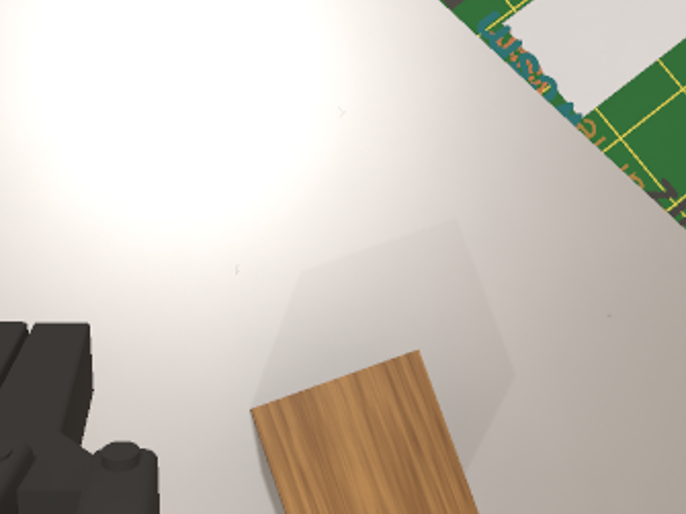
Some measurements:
(1) Where along the depth axis is the cube at (365, 465), counting from the camera, in mm?
Solution: I'd say 292 mm.
(2) I'd like the distance from the camera to the point at (50, 295). (in mm)
Solution: About 338 mm from the camera.
(3) How far away from the viewer does the point at (590, 408) sit, in mm?
Solution: That's 348 mm.
